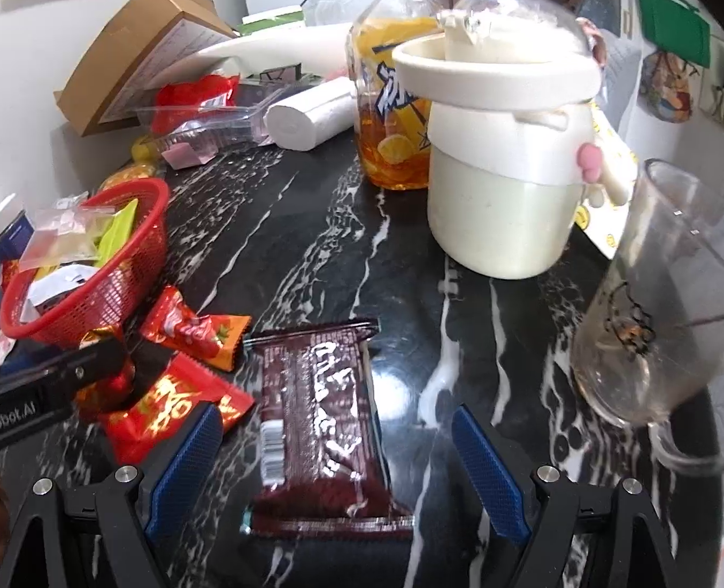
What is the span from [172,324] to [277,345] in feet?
0.264

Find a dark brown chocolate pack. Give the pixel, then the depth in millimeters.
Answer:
(322, 408), 122 millimeters

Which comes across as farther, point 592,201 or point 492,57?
point 592,201

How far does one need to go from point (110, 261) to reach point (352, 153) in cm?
26.4

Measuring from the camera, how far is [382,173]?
0.255 meters

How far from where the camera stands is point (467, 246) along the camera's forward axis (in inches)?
7.28

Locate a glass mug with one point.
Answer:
[665, 312]

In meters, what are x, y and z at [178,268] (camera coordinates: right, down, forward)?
(-0.142, -0.022, 0.229)

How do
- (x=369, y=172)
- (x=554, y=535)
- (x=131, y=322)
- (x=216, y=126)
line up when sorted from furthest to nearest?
(x=216, y=126) > (x=369, y=172) > (x=131, y=322) > (x=554, y=535)

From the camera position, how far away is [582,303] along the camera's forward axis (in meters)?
0.179

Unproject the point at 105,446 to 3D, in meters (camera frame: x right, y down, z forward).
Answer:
(-0.146, 0.086, 0.131)

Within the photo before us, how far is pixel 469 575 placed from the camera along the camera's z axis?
91 millimetres

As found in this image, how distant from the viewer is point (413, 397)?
0.149 metres

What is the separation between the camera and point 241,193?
0.297 metres

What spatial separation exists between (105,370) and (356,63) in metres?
0.248

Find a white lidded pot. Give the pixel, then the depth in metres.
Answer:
(505,173), 0.134 metres

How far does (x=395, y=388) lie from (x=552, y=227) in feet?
0.391

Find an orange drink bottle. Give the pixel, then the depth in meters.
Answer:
[387,108], 0.212 meters

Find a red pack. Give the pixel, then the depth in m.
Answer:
(167, 408), 0.127 m

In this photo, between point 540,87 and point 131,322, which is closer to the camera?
point 540,87

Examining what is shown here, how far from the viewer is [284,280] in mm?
209

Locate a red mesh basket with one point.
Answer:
(130, 280)

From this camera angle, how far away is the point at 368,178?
291 mm
